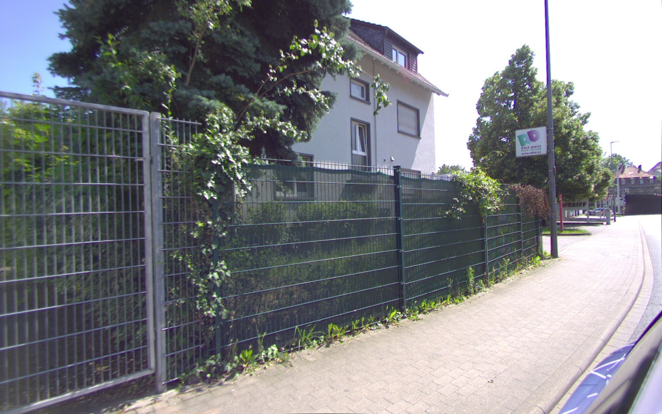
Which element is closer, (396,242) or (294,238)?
(294,238)

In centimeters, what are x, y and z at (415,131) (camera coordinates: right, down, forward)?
(443, -343, 1710)

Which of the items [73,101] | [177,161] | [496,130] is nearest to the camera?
[73,101]

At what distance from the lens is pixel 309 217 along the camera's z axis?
142 inches

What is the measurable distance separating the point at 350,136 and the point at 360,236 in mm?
9498

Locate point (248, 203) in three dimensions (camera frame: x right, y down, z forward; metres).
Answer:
(-0.72, 0.00, 3.18)

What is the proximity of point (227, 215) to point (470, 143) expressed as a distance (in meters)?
26.3

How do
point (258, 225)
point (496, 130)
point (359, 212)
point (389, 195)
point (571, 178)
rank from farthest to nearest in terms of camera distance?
point (496, 130) > point (571, 178) > point (389, 195) > point (359, 212) > point (258, 225)

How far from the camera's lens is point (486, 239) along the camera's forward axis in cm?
606

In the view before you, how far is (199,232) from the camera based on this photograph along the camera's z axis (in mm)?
2900

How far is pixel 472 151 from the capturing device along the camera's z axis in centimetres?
2651

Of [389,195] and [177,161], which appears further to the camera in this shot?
[389,195]

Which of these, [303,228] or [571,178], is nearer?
[303,228]

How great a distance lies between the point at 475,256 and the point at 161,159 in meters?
5.06

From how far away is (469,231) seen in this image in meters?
5.73

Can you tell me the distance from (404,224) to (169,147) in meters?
2.87

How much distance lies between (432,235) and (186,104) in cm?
360

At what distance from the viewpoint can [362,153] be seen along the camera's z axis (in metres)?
13.9

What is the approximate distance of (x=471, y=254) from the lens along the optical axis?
5.71 metres

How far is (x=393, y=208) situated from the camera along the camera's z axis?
4.42 metres

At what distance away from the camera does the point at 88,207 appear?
2396mm

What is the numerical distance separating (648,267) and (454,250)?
6.51 m

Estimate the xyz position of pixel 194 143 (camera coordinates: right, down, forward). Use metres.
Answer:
(-1.13, -0.50, 2.94)
